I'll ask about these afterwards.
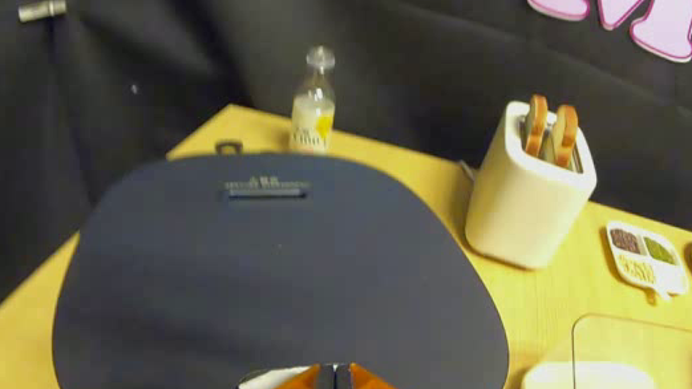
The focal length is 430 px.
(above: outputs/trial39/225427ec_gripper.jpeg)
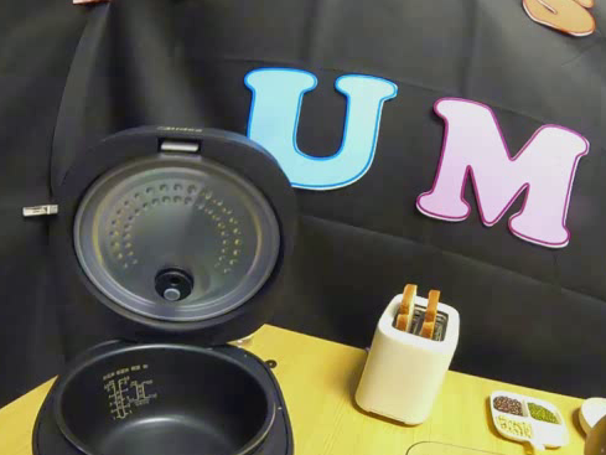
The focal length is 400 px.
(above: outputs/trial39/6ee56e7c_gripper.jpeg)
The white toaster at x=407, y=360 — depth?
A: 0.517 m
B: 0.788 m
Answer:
A
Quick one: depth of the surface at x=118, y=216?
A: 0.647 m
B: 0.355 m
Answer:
B
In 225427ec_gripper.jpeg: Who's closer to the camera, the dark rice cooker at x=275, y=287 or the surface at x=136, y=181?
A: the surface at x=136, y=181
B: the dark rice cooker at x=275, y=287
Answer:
B
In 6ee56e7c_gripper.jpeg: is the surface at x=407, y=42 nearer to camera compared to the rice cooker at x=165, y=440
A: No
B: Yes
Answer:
A
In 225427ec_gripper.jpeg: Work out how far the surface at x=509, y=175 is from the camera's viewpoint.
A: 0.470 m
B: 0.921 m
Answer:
A
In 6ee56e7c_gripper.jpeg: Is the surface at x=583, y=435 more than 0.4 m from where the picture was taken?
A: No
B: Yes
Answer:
B
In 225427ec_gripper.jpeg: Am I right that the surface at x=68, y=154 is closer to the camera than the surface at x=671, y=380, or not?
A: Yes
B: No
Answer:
B
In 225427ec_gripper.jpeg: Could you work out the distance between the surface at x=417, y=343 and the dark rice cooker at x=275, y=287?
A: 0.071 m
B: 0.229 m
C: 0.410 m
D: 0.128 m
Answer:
A
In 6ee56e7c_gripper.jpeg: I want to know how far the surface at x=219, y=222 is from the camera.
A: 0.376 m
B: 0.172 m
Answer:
A
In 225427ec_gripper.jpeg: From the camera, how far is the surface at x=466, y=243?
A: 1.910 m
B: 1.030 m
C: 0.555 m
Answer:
C
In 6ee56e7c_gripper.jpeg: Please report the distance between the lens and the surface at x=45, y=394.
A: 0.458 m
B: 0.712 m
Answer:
A
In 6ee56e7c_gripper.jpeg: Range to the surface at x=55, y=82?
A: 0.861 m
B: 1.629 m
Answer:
A
